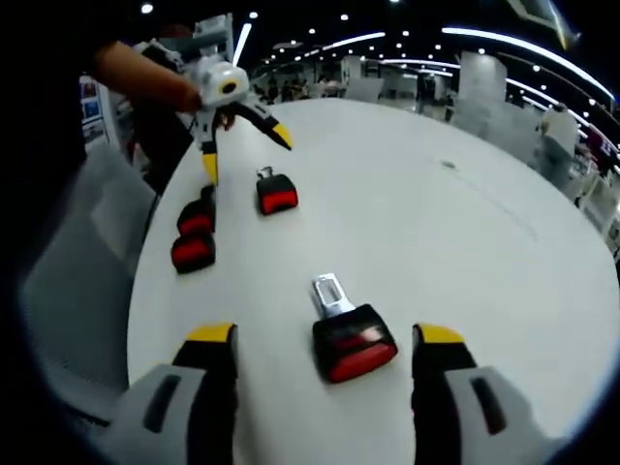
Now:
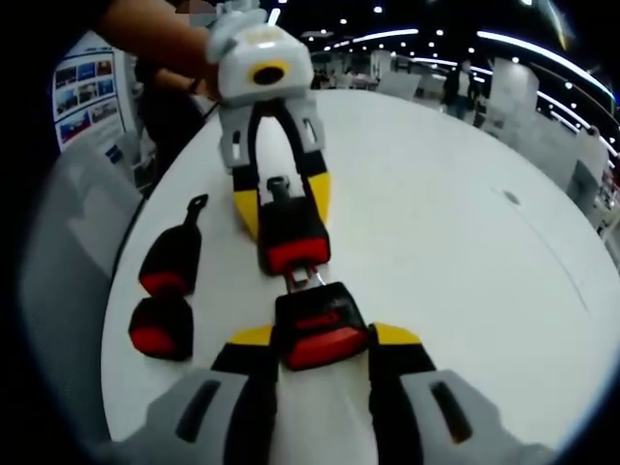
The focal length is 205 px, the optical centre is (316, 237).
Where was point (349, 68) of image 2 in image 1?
[321, 76]
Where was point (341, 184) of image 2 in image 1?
[307, 168]
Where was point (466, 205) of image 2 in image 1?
[402, 172]
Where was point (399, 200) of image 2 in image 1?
[347, 173]
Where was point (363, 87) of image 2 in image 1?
[334, 94]
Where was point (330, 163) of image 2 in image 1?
[300, 157]
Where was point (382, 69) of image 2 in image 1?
[351, 74]
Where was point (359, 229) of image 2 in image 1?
[318, 190]
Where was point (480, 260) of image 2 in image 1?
[408, 199]
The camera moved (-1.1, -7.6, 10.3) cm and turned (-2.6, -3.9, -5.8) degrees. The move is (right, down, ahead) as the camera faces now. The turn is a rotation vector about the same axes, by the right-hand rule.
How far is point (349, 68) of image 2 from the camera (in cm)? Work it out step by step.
In image 1: (321, 76)
Lens distortion: too large to triangulate
Depth by eye ~ 395.3 cm
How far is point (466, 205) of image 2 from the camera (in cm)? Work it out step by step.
In image 1: (402, 172)
Lens distortion: too large to triangulate
Depth by eye ~ 22.4 cm
